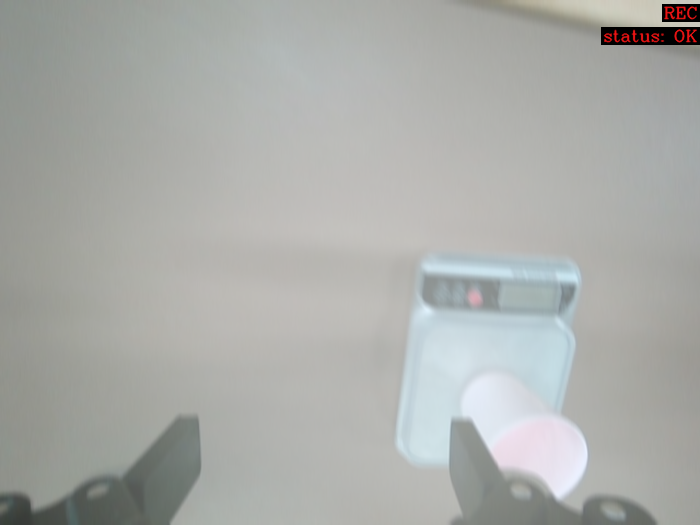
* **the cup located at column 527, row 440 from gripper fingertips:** 20.1 cm
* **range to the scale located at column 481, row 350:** 38.0 cm
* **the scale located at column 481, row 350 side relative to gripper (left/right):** Right
